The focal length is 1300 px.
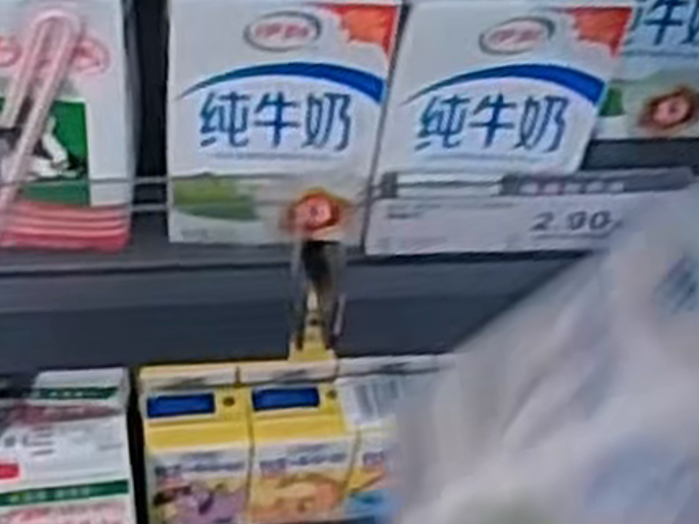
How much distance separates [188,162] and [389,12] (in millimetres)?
83

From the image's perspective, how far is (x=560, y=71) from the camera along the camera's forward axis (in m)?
0.39

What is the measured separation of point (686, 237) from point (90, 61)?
18.1 cm

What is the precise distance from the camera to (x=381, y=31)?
14.38 inches

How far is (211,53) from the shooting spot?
1.205 ft

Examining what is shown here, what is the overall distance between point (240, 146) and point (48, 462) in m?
0.23

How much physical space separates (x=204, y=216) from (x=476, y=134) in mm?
92

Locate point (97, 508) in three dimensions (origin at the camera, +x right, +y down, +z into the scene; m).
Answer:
(-0.111, 0.108, 0.570)

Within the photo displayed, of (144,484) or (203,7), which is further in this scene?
(144,484)

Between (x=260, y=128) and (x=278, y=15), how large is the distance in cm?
4.6

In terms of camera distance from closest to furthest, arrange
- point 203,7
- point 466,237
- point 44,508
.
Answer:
point 203,7
point 466,237
point 44,508

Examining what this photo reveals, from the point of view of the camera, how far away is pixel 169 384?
631mm

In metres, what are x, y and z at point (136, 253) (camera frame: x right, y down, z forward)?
(-0.071, -0.003, 0.430)

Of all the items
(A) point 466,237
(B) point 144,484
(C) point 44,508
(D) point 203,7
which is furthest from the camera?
(B) point 144,484

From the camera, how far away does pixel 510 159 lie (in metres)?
0.41

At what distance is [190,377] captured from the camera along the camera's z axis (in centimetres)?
63.4

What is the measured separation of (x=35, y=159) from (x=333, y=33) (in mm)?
101

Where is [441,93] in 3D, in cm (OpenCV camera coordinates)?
(2.8, -5.1, 39.0)

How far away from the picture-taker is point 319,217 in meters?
0.43

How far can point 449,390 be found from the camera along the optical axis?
30.9 centimetres

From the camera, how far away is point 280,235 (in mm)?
429

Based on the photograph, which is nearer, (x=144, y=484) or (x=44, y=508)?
(x=44, y=508)
